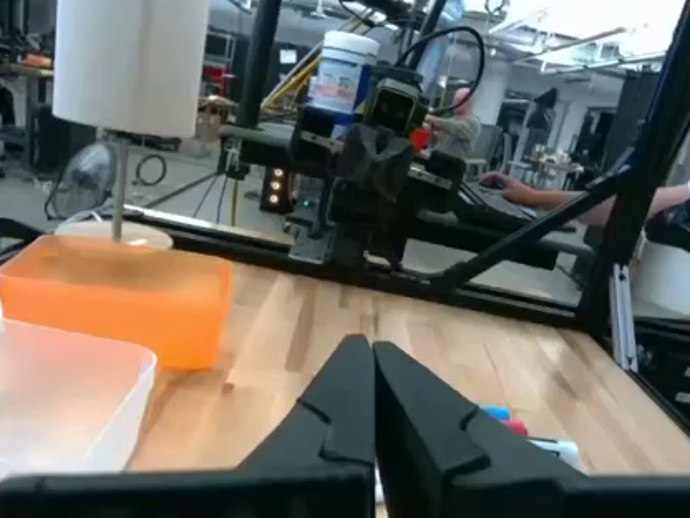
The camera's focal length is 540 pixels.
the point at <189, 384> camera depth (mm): 360
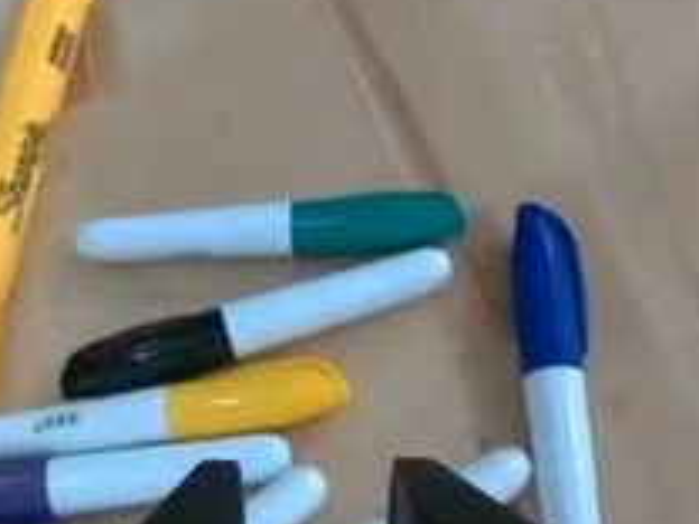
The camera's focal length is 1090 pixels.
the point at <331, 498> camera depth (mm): 227
